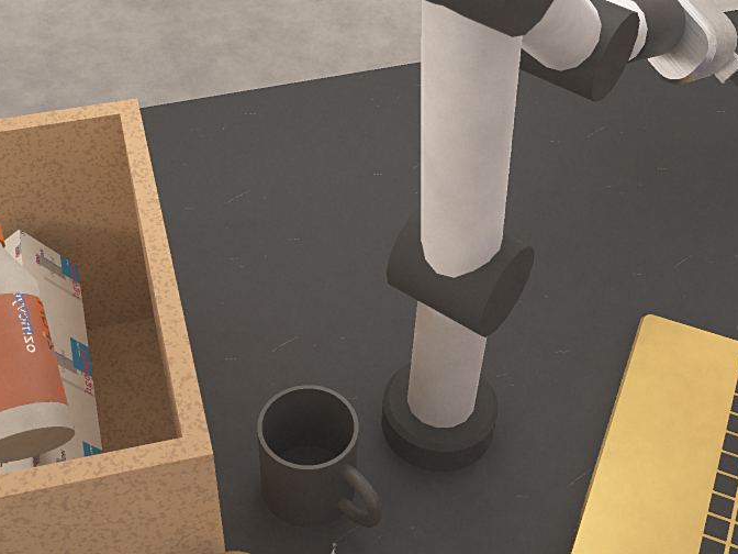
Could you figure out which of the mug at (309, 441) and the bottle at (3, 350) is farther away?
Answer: The mug.
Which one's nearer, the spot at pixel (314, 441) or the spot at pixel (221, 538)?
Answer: The spot at pixel (221, 538).
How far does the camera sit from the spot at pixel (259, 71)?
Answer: 89.0 inches.
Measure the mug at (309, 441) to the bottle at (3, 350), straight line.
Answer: 10.8 inches.
